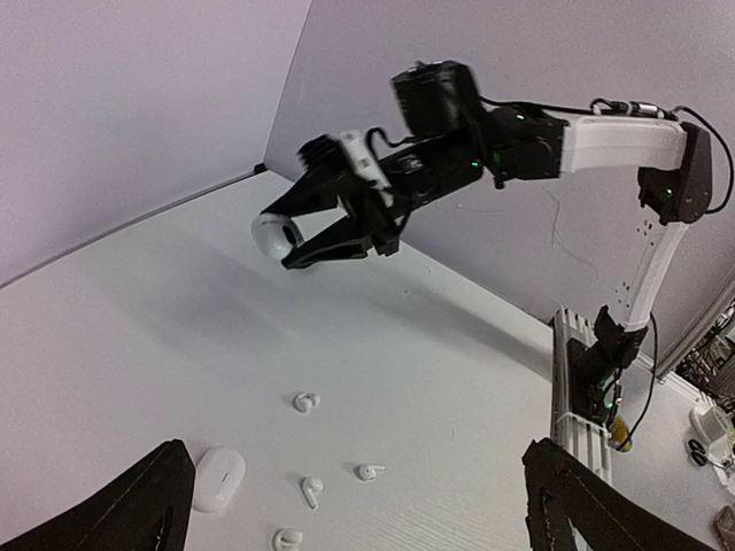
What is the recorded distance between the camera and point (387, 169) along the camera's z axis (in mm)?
335

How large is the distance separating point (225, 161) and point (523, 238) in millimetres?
621

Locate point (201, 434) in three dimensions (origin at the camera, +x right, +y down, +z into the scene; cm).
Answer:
(-15.1, 16.1, 33.7)

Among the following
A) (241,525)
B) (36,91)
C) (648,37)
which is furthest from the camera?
(648,37)

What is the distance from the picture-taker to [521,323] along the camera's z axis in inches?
27.59

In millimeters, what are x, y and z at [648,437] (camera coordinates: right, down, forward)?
(525, 305, 523)

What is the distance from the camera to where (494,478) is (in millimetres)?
400

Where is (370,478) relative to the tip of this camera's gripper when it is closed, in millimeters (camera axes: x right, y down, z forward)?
(14, 159, 265)

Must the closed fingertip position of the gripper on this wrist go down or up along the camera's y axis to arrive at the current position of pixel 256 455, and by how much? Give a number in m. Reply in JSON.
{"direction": "down", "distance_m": 0.128}

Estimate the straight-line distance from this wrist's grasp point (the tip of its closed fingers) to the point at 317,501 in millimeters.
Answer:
286

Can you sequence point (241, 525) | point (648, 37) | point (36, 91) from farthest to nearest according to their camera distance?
1. point (648, 37)
2. point (36, 91)
3. point (241, 525)

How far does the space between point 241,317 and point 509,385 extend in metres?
0.400

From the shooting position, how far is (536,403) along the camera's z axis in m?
0.528

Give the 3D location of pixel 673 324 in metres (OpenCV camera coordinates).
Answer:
(0.690, 0.121, 0.653)

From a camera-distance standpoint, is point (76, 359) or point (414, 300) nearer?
point (76, 359)

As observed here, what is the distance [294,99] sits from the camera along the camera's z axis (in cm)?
79.5

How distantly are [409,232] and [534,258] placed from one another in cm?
26.9

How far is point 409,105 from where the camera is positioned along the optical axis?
315mm

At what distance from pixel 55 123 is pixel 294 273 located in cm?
40.3

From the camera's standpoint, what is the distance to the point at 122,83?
0.418m

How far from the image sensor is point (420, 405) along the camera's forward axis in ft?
1.515

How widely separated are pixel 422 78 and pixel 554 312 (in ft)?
2.108

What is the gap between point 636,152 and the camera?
0.334 metres

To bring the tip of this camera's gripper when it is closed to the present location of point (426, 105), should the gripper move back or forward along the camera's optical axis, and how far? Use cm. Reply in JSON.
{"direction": "forward", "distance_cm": 21.8}

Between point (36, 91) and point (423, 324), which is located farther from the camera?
point (423, 324)

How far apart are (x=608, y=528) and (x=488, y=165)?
32.8cm
